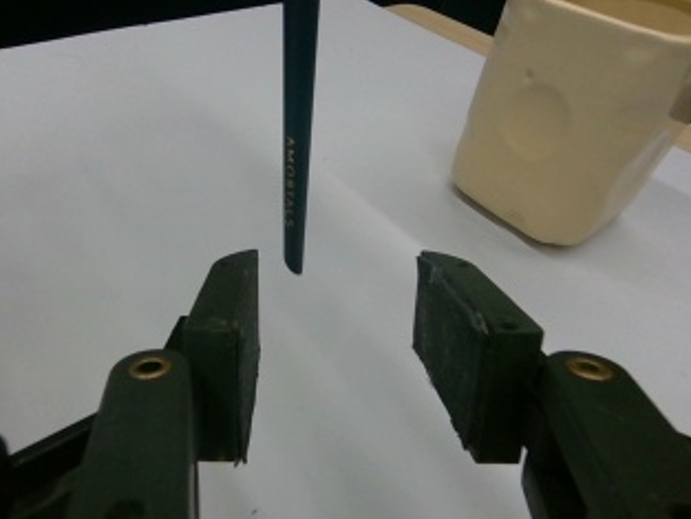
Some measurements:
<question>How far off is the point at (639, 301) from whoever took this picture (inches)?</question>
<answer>9.5 in</answer>
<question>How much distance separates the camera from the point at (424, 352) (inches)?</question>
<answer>3.9 in</answer>
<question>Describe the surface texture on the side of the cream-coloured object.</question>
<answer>Smooth with round, shallow dimples</answer>
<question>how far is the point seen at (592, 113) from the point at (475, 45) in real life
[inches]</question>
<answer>13.2 in</answer>
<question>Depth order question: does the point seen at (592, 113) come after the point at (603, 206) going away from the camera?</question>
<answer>no</answer>
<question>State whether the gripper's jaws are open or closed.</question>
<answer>Open</answer>
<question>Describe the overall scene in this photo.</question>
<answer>Two dark gripper fingers reach over a white surface from the bottom of the view. A slim, dark blue-green stick-like object with lettering comes down from the top, just beyond the left finger. A cream-coloured, cup-like container with rounded dimples is at the upper right.</answer>
